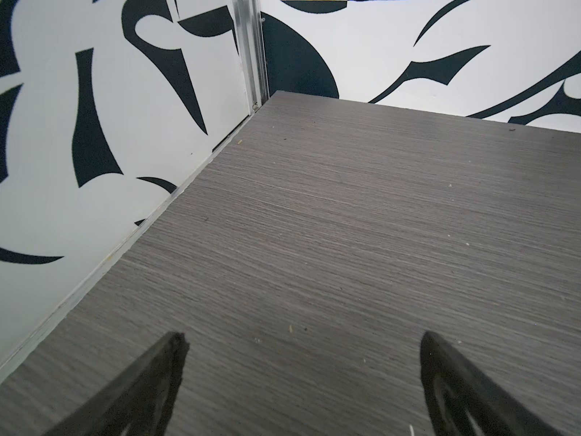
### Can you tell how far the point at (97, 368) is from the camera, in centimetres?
About 16.5 centimetres from the camera.

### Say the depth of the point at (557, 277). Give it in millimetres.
Its depth is about 184 millimetres.

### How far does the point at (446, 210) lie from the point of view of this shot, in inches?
Maybe 9.3 inches.

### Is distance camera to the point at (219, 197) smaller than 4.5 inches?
Nope.

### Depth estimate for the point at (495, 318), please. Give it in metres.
Around 0.168 metres.

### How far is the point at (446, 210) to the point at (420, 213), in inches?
Somewhere around 1.1 inches.

